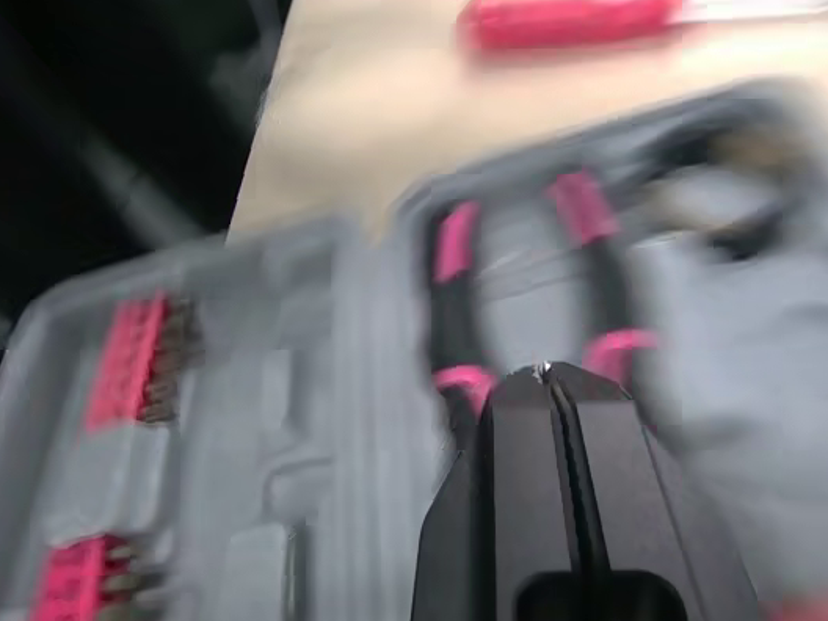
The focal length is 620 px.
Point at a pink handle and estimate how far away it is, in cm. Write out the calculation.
Location: (576, 10)
Opposite edges: (459, 19), (686, 3)
Size in pixels = √((686 − 459)² + (19 − 3)²) = 228 px
Real size ≈ 8.7 cm
Distance from the camera = focal length × real size ÷ size in pixels = 620 × 8.7 ÷ 228 = 23.7 cm
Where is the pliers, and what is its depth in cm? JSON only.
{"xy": [609, 286], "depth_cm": 16.2}
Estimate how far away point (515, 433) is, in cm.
7.1
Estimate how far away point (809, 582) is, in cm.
11.9
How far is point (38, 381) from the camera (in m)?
0.185
